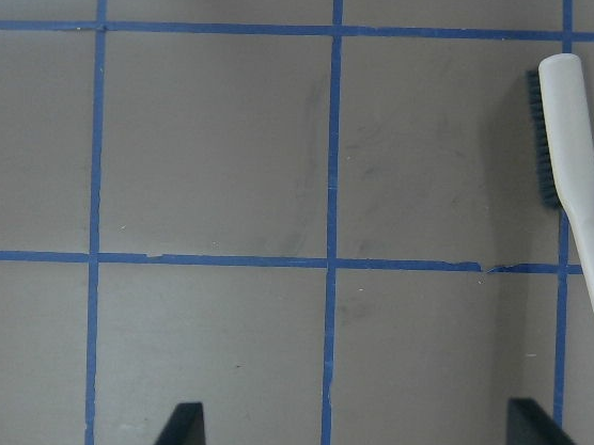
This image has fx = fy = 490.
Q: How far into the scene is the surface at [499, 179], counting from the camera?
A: around 49.8 cm
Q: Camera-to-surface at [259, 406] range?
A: around 51.1 cm
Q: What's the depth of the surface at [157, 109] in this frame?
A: around 51.5 cm
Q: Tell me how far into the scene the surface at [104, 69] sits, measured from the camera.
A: around 51.7 cm
